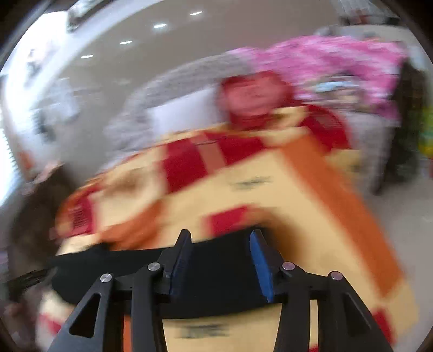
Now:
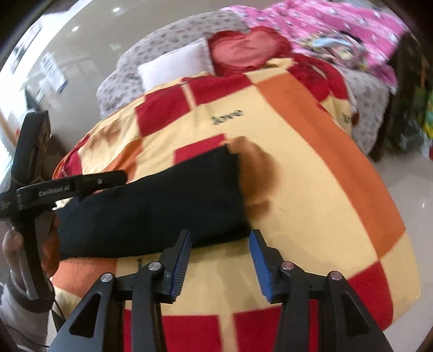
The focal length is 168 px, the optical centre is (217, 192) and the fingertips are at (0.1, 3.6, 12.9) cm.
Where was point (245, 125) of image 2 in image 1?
[268, 193]
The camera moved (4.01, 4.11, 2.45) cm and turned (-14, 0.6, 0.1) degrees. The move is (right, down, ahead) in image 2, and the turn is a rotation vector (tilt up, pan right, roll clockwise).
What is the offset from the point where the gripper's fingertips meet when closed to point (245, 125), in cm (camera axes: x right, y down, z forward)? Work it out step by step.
Match in image 1: (268, 193)
Lens distortion: too large to triangulate
Estimated depth ≈ 24.8 cm
Right of the camera ≈ 4.4 cm
Down from the camera ≈ -10.6 cm
From the fingertips = (right, down, depth) - fingertips = (4.4, -10.6, 24.8) - (0.1, 3.6, 12.9) = (4.3, -14.2, 11.9) cm
Would the fingertips close on that exact spot? no
